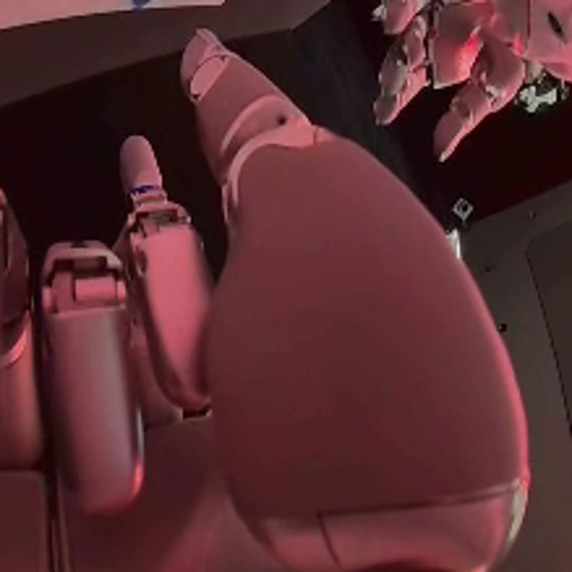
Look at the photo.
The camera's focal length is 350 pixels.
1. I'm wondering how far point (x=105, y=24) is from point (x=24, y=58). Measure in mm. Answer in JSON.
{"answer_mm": 62}
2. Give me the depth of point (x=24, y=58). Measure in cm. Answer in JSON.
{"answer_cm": 15.8}
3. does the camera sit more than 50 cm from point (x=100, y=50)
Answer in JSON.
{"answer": false}
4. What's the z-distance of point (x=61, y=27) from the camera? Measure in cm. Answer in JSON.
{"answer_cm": 15.6}
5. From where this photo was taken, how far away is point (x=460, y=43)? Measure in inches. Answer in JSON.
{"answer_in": 9.8}
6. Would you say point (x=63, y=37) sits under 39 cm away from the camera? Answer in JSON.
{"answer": true}
